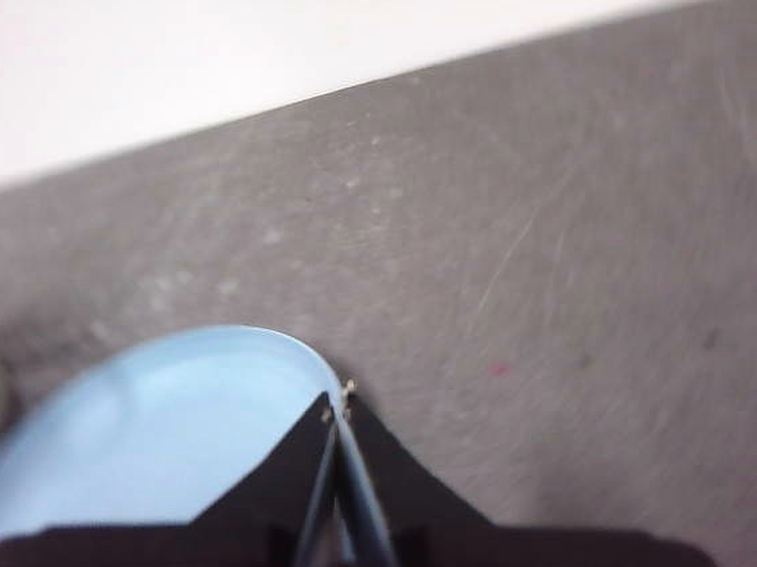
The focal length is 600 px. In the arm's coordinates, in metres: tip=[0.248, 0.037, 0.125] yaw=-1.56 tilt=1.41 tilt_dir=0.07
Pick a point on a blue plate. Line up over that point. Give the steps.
Blue plate: pixel (166, 426)
Spot straight below the gripper: below the picture
Gap right in the picture ≈ -0.133 m
Gap up in the picture ≈ 0.143 m
Picture right, in the arm's axes = (cos(yaw), sin(yaw)) = (cos(-1.56), sin(-1.56)) = (0.011, -1.000)
Picture up, in the arm's axes = (-sin(yaw), cos(yaw)) = (1.000, 0.011)
Move = gap right * picture right + gap up * picture up = -0.133 * (0.011, -1.000) + 0.143 * (1.000, 0.011) = (0.142, 0.135) m
Goal = tip + move = (0.248, 0.037) + (0.142, 0.135) = (0.390, 0.172) m
Distance to move = sqrt(0.142^2 + 0.135^2) = 0.196 m
Lined up already (within 0.02 m)? 0.196 >= 0.02, so no
